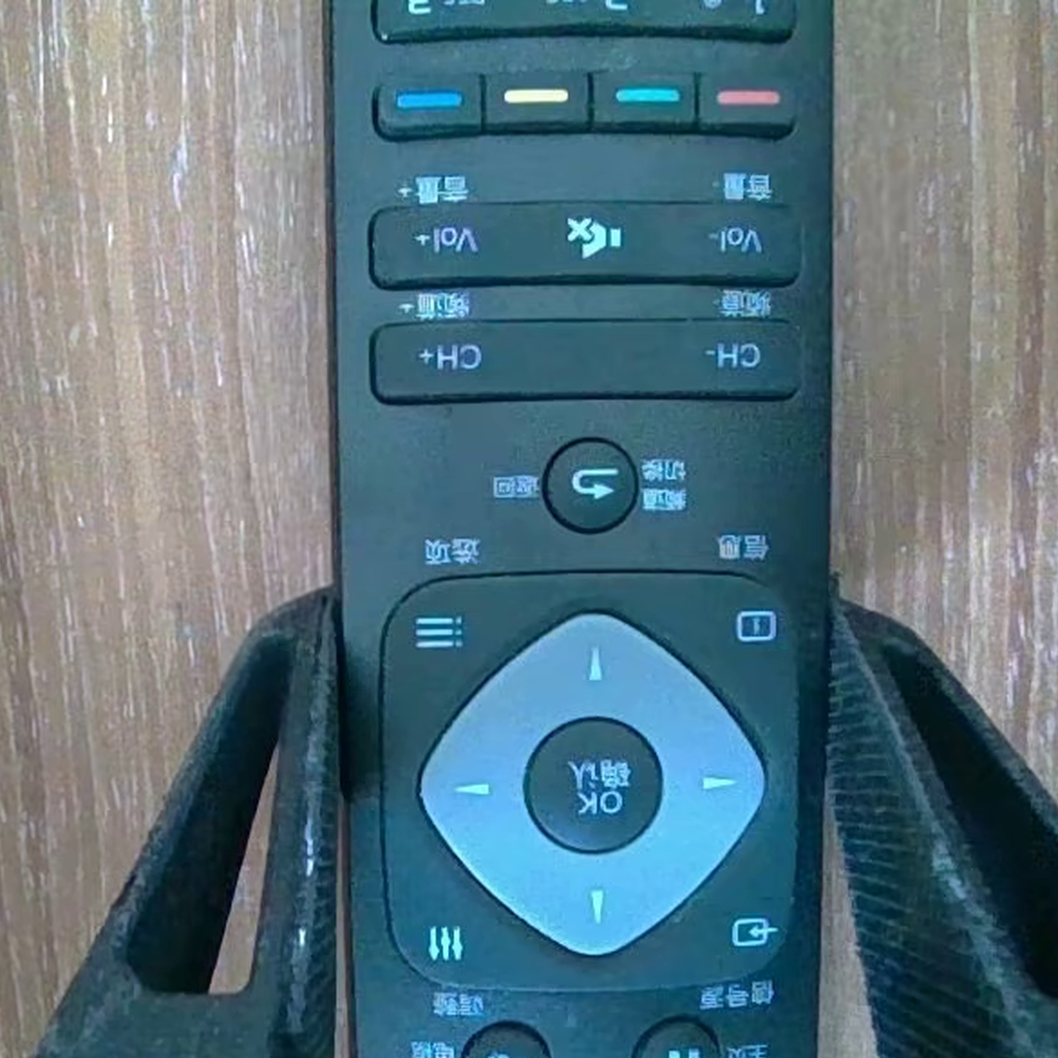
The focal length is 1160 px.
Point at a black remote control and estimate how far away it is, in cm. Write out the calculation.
Position in the image: (576, 138)
Edges: (344, 651), (823, 651)
Span in pixels = 823 - 344 = 479 px
Actual span ≈ 4.6 cm
Depth = focal length · actual span / span in pixels = 1160 · 4.6 / 479 = 11.1 cm
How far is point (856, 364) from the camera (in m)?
0.136
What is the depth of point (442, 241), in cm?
10.7
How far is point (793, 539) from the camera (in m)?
0.109
